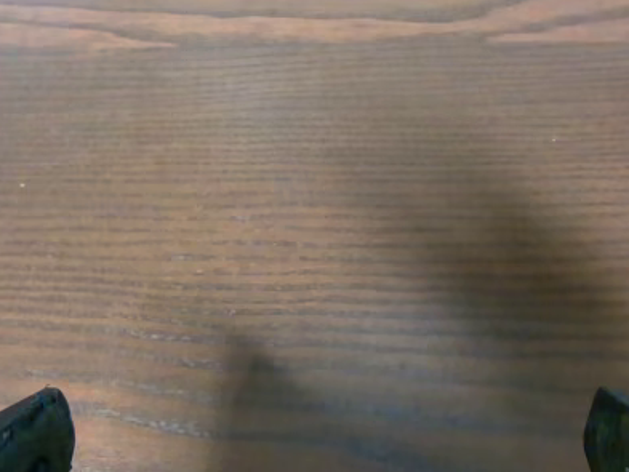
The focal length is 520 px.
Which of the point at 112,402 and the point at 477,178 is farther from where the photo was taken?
the point at 477,178

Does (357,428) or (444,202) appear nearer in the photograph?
(357,428)

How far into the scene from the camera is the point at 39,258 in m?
0.183

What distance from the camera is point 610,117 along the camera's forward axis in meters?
0.198

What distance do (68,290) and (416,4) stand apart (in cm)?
19.3

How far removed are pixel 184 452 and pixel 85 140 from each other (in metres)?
0.132

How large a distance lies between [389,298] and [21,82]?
0.623ft

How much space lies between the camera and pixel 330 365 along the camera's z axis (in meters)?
0.155

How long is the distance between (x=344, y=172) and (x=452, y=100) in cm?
5.6

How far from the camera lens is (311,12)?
24.4cm

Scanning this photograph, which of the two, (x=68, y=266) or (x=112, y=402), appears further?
(x=68, y=266)

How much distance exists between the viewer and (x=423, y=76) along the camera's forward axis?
21.7 cm

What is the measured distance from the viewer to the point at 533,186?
184 mm

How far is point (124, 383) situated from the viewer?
0.514 ft

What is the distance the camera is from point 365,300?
0.543 feet

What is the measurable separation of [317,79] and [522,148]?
3.44 inches

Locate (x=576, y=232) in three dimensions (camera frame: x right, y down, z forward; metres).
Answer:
(0.088, -0.001, 0.173)

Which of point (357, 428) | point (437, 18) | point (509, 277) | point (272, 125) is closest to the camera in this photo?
point (357, 428)

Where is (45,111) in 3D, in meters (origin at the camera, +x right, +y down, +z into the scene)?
(-0.114, -0.053, 0.221)

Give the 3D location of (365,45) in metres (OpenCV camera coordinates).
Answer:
(0.023, -0.084, 0.229)

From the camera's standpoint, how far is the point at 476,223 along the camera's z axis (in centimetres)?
17.8

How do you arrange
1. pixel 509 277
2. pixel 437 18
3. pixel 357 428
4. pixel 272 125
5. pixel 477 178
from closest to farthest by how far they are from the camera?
pixel 357 428 < pixel 509 277 < pixel 477 178 < pixel 272 125 < pixel 437 18

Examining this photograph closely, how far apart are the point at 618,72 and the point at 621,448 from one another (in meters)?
0.178
